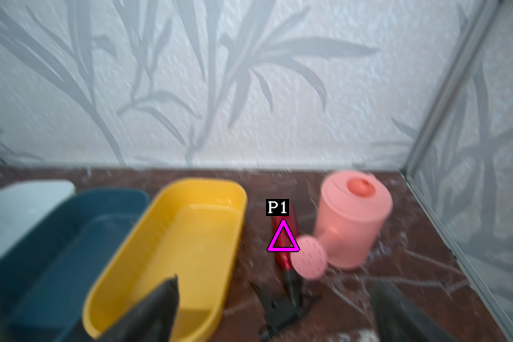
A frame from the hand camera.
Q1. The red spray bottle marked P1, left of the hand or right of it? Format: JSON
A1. {"value": "right"}

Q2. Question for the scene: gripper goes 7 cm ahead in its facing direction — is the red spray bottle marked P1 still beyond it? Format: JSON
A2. {"value": true}

